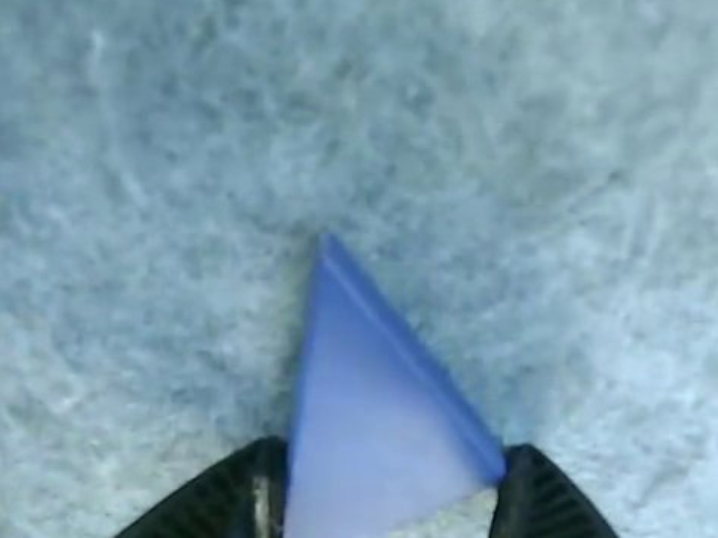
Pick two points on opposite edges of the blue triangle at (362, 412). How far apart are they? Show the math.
Physical span ≈ 3.0 cm
Edges: (295, 405), (487, 427)
Span in the image = √((487 − 295)² + (427 − 405)²) = 193 px
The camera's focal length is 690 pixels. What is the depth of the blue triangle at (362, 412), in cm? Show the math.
Distance = focal length × physical span / span in the image = 690 × 3.0 / 193 = 10.7 cm
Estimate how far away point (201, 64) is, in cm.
8.6
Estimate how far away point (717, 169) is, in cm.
8.6
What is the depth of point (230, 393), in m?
0.114
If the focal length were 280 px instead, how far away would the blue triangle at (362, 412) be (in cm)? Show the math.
Distance = focal length × physical span / span in the image = 280 × 3.0 / 193 = 4.4 cm
